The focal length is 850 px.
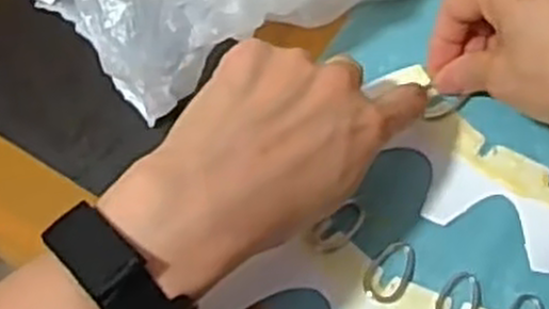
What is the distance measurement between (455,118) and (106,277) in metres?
0.225

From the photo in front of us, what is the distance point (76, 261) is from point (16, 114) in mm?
192

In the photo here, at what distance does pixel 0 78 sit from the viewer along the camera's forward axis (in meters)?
0.474

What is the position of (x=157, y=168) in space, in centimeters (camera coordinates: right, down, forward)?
(-4.3, 0.5, 31.6)

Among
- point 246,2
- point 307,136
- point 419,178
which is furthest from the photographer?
point 419,178

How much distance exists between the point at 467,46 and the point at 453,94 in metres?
0.026

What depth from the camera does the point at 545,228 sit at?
42.1cm

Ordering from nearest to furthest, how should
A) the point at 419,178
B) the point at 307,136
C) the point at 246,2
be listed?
the point at 307,136 < the point at 246,2 < the point at 419,178

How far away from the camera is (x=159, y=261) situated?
0.303 m

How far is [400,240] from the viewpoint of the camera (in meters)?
0.426

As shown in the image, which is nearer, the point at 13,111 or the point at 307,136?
the point at 307,136

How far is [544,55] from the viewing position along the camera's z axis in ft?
1.200

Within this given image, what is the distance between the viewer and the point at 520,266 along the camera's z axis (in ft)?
1.373

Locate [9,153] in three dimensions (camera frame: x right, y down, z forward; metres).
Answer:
(-0.142, 0.000, 0.460)

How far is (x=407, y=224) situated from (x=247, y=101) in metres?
0.133

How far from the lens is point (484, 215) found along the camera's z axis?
1.399 feet

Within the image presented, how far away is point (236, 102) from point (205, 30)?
0.084 metres

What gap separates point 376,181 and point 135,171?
0.532 feet

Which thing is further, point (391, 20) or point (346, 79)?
point (391, 20)

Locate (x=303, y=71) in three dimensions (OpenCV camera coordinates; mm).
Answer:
(12, -34, 355)

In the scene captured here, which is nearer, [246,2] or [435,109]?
[246,2]

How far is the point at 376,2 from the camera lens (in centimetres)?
46.5

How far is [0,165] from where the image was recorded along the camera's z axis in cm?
45.8
